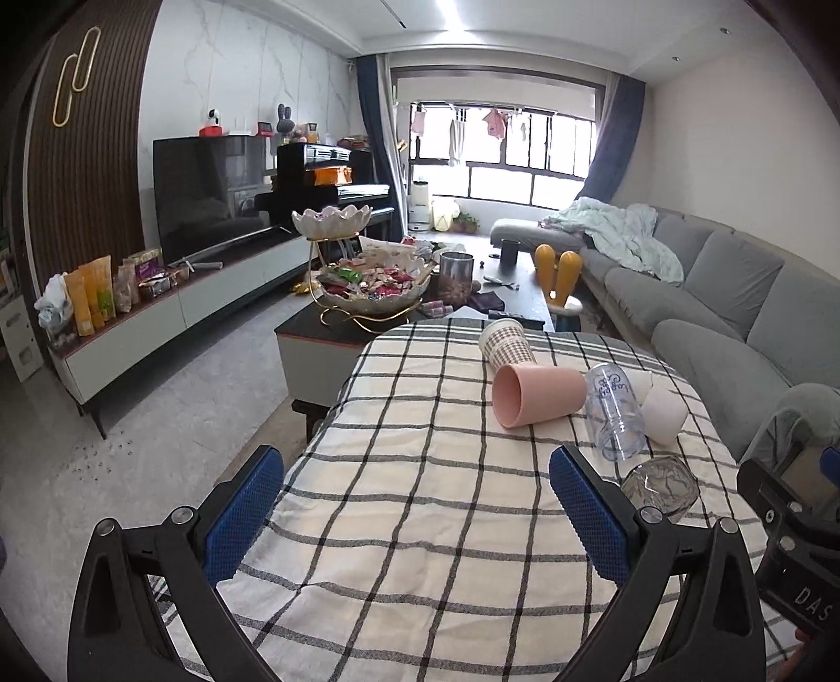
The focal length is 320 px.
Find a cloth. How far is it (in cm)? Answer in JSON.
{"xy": [418, 543], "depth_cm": 23.9}
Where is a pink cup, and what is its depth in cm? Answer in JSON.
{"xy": [529, 394], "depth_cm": 33.1}
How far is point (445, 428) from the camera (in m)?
0.364
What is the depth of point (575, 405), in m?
0.358
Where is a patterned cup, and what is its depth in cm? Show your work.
Pixel: (503, 342)
Edges: (482, 355), (526, 337)
Span in pixels = √((526 - 482)² + (355 - 337)²) = 48 px
Physical span ≈ 6.7 cm
Depth = focal length · physical span / span in pixels = 320 · 6.7 / 48 = 44.7 cm
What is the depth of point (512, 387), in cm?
37.4
